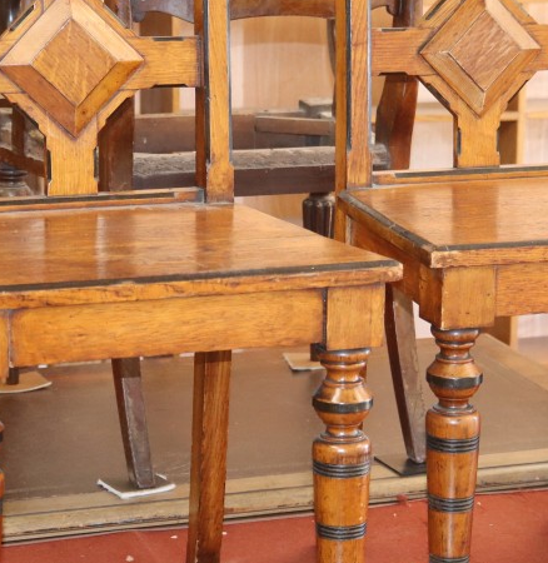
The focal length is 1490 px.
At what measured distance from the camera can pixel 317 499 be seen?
1643 mm

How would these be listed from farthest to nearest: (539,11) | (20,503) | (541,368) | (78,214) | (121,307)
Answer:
(539,11) → (541,368) → (20,503) → (78,214) → (121,307)

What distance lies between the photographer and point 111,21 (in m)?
1.96

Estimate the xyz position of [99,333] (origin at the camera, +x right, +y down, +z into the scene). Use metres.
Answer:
(-0.18, 0.05, 1.54)

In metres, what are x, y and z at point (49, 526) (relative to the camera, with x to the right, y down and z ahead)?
(-0.34, 0.37, 2.28)

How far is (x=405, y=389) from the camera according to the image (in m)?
2.50

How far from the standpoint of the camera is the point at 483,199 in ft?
6.42

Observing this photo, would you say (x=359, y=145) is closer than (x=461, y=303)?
No

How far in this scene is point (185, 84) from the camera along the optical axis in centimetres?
201

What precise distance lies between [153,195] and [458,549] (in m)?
0.62

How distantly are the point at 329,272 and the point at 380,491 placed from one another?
0.89 metres

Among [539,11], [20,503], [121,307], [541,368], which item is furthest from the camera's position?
[539,11]

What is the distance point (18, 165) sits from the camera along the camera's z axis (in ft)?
8.87

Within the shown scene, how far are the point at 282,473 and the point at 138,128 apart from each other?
779 mm

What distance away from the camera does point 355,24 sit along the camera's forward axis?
6.61 ft

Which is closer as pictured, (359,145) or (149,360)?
(359,145)

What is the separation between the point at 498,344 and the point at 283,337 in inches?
67.9

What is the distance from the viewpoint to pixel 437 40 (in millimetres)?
2066

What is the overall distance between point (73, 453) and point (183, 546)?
427mm

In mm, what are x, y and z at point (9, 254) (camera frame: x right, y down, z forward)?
(-289, -30, 1652)

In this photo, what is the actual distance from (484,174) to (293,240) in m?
0.49

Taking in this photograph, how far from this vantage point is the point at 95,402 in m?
2.87
